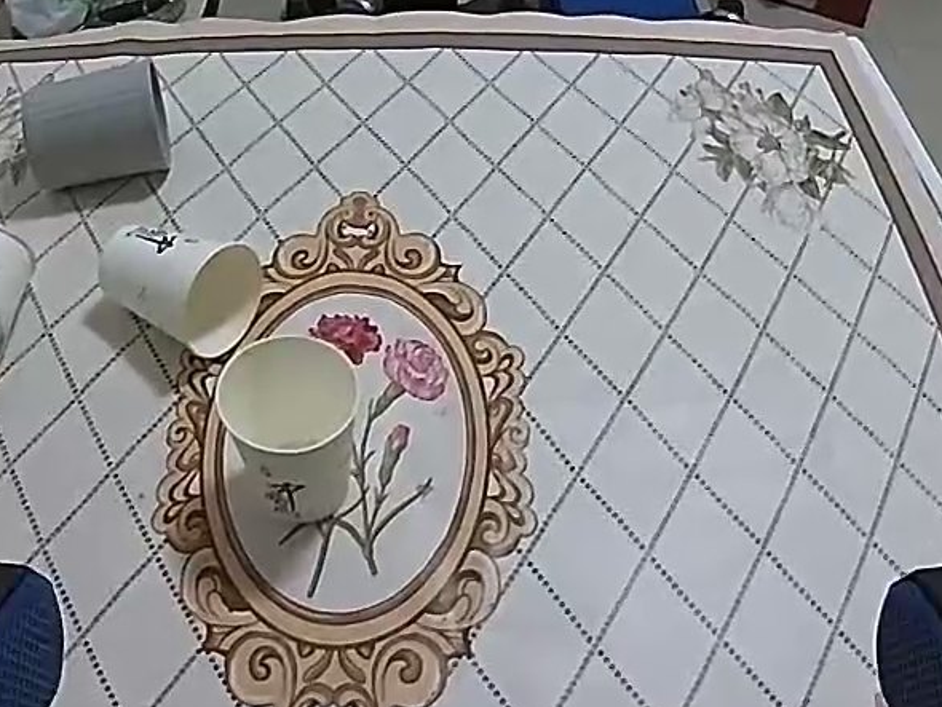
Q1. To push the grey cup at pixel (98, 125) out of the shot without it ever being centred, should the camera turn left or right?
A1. right

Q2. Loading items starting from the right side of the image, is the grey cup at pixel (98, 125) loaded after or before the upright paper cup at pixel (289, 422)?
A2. after

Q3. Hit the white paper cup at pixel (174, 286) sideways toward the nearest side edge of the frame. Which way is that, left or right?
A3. left

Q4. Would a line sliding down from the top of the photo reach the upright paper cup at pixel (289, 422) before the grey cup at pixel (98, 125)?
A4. no

